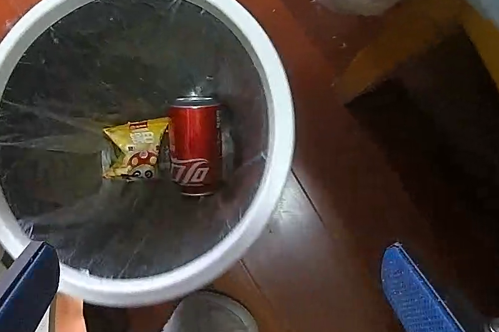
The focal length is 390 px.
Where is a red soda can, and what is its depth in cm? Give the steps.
Position in the image: (193, 128)
Endpoints: (195, 96), (195, 195)
Apparent size = 195 - 96 = 99 px
Actual size ≈ 11.6 cm
Depth = focal length · actual size / apparent size = 390 · 11.6 / 99 = 45.7 cm
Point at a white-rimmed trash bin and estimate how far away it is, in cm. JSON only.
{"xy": [117, 43], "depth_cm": 34.0}
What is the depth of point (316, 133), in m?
0.516
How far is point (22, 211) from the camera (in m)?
0.280
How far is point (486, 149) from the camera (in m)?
0.498
